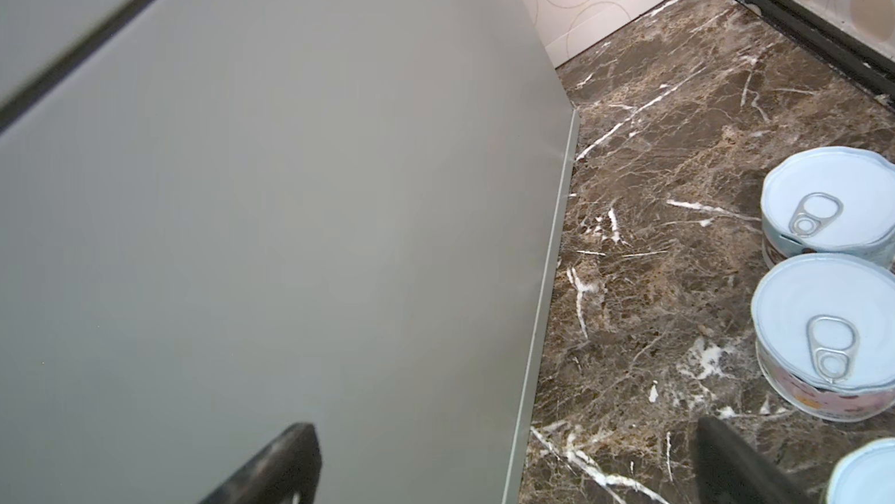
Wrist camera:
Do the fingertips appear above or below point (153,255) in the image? below
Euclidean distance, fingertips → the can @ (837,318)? 0.216 m
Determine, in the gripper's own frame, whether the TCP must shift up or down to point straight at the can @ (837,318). down
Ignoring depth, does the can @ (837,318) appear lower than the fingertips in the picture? no
